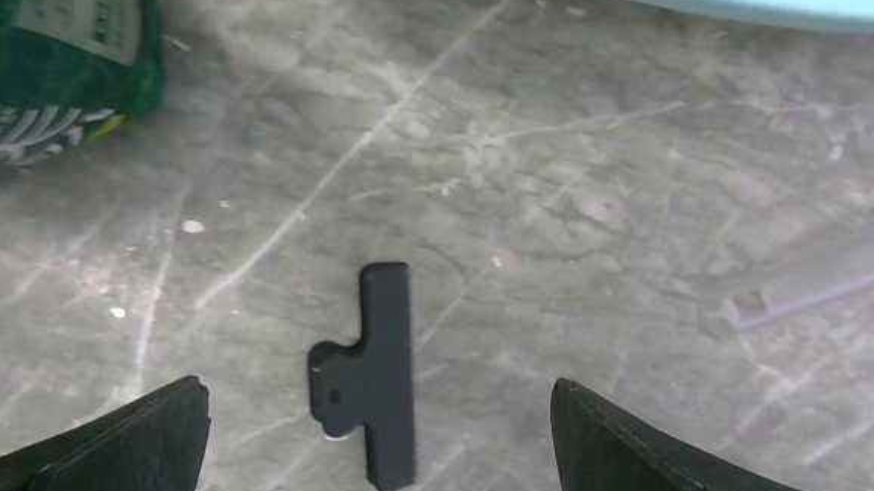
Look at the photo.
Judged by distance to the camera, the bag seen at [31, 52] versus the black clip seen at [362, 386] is closer.
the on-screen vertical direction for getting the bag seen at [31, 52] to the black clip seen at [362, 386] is down
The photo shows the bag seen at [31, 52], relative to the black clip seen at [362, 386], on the left.
